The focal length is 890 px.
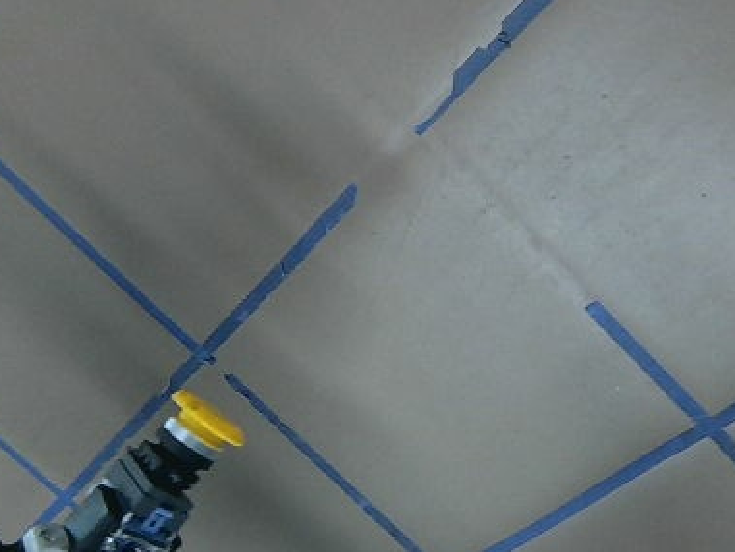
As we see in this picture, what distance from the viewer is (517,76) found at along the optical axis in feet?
1.46

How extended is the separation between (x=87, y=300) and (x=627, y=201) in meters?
0.38

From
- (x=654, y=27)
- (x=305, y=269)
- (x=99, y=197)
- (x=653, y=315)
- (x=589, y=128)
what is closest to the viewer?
(x=654, y=27)

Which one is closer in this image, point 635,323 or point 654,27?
point 654,27

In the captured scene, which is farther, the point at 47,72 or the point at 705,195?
the point at 47,72

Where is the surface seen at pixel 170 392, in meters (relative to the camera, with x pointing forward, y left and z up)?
(0.650, 0.140, -0.084)

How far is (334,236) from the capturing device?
20.98 inches

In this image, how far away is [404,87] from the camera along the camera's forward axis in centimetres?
47.2

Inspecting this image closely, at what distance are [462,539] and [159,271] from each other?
273 millimetres

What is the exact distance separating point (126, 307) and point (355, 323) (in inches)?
6.81

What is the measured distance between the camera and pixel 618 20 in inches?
16.29

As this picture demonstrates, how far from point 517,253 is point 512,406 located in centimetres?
10.5

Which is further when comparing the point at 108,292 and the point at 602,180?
the point at 108,292

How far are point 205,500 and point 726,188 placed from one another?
1.493 feet

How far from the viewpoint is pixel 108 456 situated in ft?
2.34

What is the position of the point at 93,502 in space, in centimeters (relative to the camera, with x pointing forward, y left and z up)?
(40.4, 12.1, -10.1)

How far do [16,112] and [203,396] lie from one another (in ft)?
0.72

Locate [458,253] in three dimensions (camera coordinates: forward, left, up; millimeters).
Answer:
(505, -52, 13)

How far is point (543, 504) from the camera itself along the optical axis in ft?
1.86

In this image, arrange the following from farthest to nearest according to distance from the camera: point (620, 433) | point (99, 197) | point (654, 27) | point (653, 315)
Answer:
1. point (99, 197)
2. point (620, 433)
3. point (653, 315)
4. point (654, 27)

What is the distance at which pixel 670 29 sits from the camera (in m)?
0.41

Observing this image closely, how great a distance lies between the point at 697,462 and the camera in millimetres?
506

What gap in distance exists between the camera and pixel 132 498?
16.12 inches
